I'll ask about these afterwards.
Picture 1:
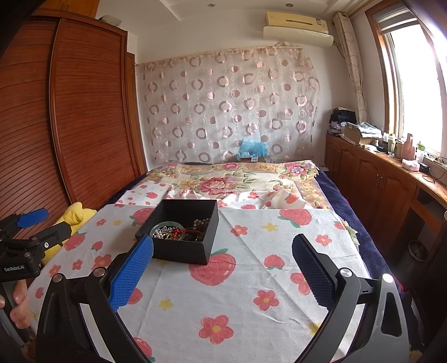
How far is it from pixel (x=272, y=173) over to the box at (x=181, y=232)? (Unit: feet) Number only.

3.7

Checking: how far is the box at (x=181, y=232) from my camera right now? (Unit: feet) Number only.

1.0

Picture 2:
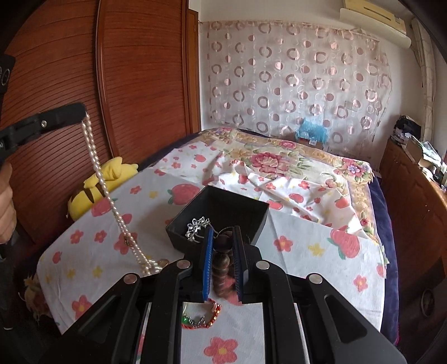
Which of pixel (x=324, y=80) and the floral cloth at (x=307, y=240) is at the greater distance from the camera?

pixel (x=324, y=80)

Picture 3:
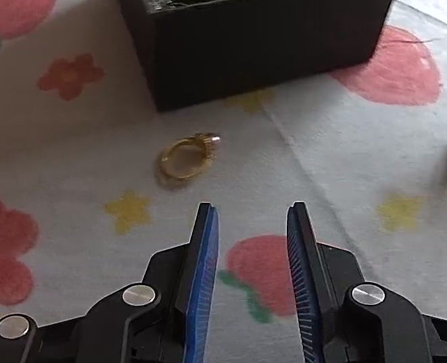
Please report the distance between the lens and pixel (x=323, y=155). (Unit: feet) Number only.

0.6

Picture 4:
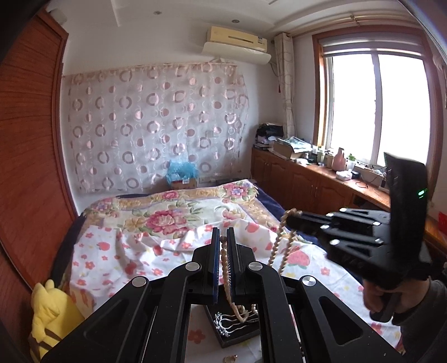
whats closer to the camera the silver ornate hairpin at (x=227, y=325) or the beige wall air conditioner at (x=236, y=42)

silver ornate hairpin

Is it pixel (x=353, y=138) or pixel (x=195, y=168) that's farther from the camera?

pixel (x=195, y=168)

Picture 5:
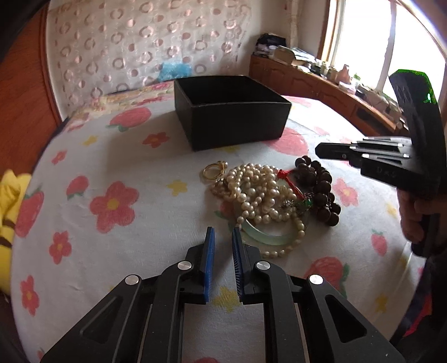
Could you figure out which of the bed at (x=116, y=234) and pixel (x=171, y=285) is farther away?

bed at (x=116, y=234)

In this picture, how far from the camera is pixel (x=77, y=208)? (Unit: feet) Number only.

0.4

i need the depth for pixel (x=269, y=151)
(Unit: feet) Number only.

0.7

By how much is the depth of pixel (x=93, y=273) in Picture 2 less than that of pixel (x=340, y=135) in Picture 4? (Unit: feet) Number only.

4.4

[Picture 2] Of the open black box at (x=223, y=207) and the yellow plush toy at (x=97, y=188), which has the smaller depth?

open black box

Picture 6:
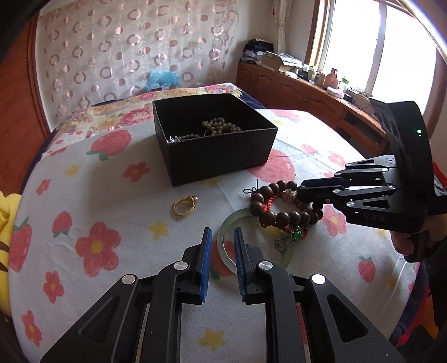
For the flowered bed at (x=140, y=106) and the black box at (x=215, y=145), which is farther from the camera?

flowered bed

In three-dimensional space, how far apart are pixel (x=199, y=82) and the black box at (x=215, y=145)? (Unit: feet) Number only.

6.8

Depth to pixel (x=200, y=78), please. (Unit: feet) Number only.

5.7

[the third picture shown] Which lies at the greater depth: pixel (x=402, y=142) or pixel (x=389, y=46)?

pixel (x=389, y=46)

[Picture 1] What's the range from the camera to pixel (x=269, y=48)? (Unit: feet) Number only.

4.9

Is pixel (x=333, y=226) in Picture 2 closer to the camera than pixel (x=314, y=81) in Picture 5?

Yes

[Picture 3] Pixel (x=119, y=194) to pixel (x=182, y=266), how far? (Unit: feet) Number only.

0.3

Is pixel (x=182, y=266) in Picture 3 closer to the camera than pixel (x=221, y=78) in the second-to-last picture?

Yes

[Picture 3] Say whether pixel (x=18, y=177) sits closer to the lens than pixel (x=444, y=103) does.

Yes

